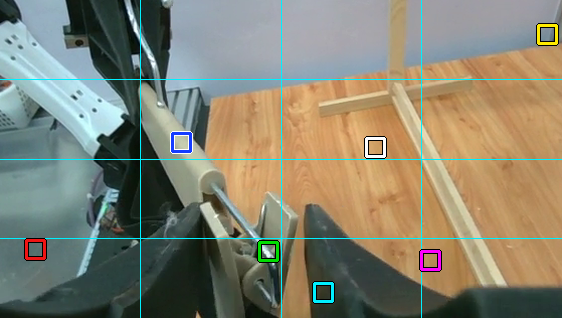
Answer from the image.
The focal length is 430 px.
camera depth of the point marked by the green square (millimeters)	134
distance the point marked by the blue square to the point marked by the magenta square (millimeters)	438
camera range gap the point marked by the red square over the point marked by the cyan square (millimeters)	559
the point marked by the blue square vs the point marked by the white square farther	point marked by the white square
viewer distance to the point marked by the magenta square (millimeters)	536
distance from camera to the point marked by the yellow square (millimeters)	840
